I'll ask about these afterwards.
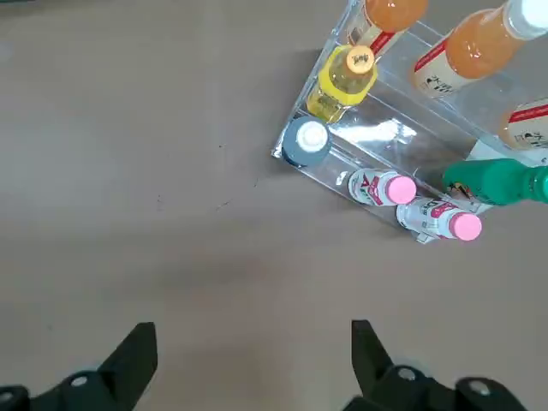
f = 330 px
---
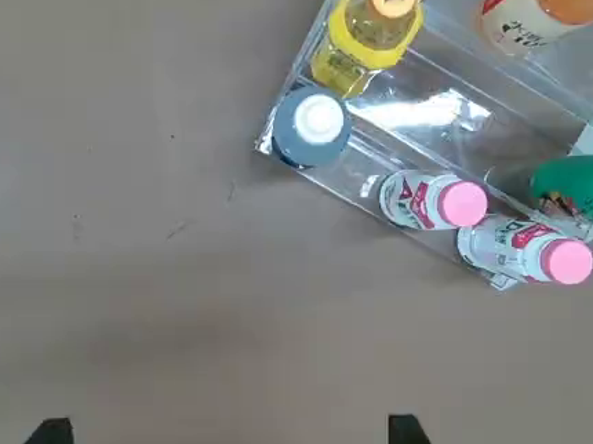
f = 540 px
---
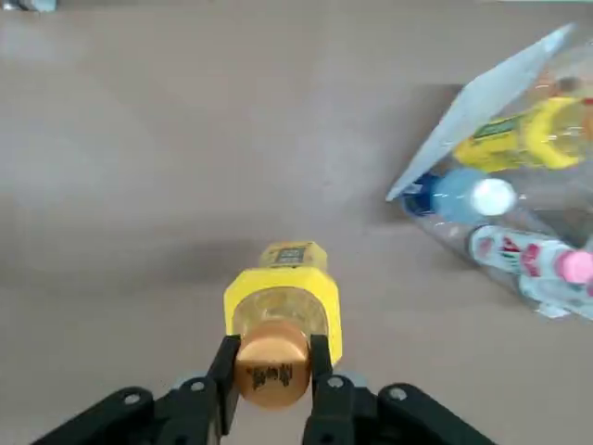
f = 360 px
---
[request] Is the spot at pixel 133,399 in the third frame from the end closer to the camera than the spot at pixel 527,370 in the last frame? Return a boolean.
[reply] True
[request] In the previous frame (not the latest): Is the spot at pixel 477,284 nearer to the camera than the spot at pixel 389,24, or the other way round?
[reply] spot at pixel 389,24
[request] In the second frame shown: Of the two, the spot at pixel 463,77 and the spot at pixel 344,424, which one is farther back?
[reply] spot at pixel 344,424
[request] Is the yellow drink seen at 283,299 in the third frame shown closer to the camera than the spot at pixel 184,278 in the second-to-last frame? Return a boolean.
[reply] True
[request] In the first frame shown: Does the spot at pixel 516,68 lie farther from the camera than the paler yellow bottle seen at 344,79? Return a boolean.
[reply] True
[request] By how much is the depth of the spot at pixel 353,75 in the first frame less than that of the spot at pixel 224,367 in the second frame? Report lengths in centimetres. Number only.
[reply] 32.4
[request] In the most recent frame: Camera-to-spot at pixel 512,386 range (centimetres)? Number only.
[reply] 64.1
